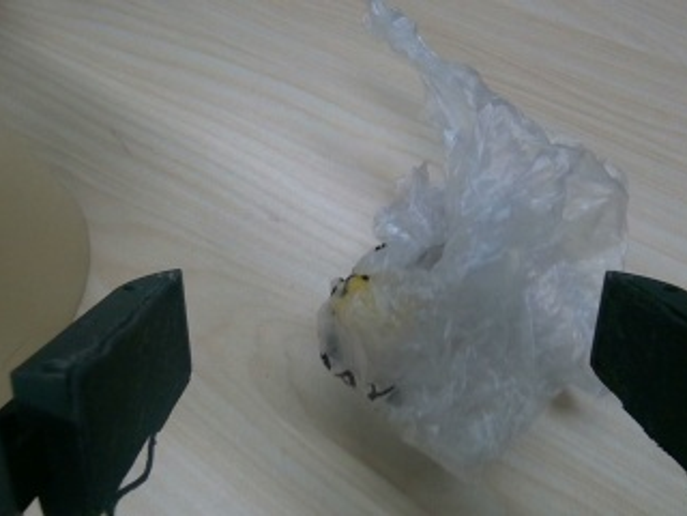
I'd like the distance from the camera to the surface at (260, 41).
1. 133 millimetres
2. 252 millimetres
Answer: 2
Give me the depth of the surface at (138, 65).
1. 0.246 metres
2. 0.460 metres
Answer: 1
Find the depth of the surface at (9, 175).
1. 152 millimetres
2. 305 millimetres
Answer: 1
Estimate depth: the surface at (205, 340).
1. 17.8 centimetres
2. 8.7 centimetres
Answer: 1
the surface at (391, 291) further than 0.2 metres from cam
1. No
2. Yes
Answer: 1
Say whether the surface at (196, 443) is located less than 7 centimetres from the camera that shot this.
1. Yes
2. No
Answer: 2
